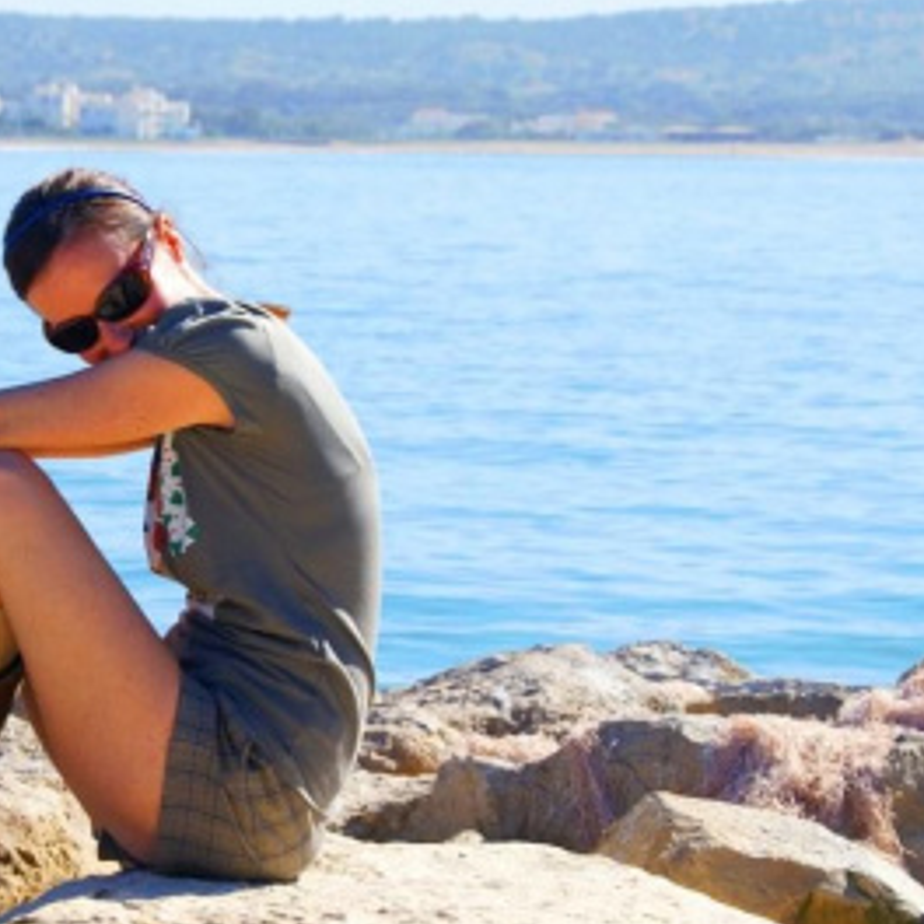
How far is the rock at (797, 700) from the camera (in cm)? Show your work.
Edges: (708, 710), (868, 687)
Real size ≈ 38.1 cm
Size in the image = √((868 − 708)² + (710 − 687)²) = 162 px
Focal length ≈ 2930 px
Distance from the camera = focal length × real size / size in the image = 2930 × 38.1 / 162 = 689.1 cm
